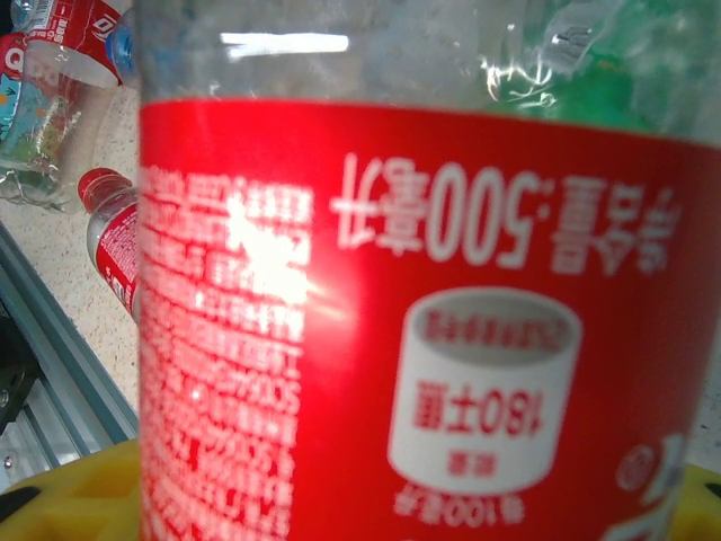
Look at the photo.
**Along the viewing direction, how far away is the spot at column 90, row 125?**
Approx. 377 millimeters.

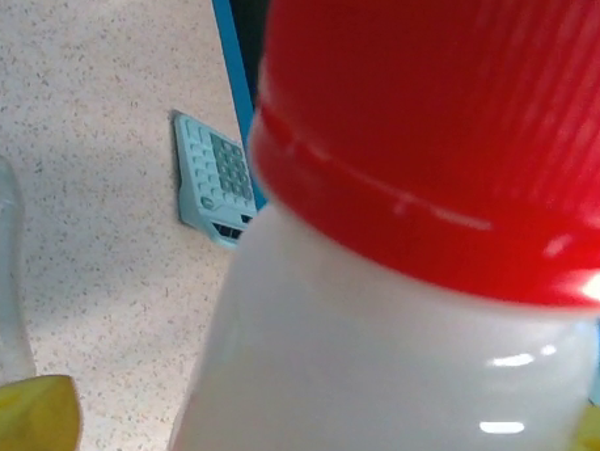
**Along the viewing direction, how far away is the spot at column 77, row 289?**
Approx. 349 millimeters.

